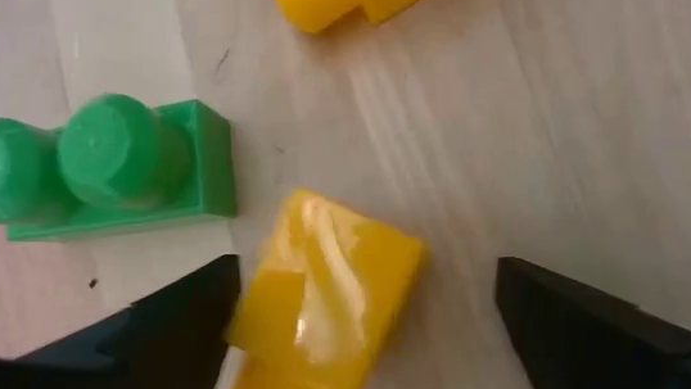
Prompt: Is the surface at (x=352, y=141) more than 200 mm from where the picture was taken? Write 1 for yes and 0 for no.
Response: 0

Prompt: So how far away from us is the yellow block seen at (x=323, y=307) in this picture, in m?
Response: about 0.081 m

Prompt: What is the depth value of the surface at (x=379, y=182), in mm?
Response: about 113 mm

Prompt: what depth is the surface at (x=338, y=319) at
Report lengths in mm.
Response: about 80 mm

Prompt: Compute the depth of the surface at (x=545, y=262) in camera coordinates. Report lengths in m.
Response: about 0.103 m

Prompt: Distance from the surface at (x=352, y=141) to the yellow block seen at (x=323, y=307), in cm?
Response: about 5.1 cm

